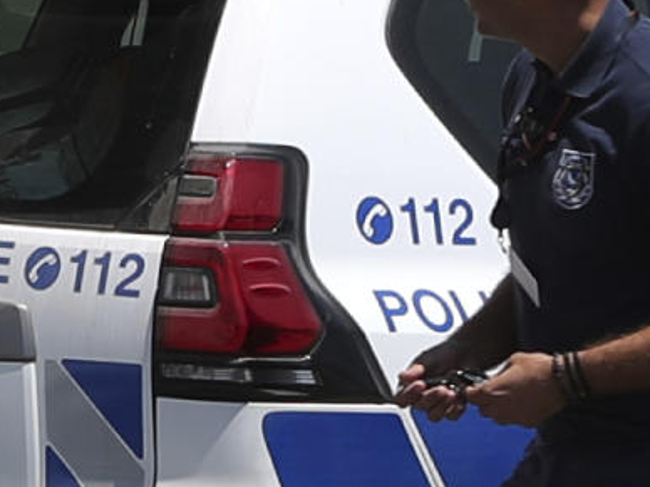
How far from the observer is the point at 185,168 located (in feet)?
27.5

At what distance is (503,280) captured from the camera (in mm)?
8245

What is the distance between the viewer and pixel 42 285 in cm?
841

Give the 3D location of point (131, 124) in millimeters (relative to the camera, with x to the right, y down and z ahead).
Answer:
(-278, -171, 8599)

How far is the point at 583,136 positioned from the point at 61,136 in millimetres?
1294

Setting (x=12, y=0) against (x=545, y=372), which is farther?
(x=12, y=0)

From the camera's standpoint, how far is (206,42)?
8533 millimetres

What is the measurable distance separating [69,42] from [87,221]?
18.8 inches

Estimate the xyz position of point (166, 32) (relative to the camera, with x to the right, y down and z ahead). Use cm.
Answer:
(-23, -31, 866)

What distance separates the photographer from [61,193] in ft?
28.2

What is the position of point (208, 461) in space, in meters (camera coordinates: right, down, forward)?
(-0.16, 0.30, 8.19)

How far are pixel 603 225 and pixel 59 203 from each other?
3.93 feet

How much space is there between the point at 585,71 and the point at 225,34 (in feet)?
3.03

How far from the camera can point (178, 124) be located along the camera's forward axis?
848 centimetres

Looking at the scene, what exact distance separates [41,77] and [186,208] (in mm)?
670

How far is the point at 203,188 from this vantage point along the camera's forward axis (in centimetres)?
831

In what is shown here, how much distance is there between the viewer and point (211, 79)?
845 centimetres

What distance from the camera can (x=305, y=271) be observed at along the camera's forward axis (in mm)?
8300

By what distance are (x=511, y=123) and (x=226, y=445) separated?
2.04ft
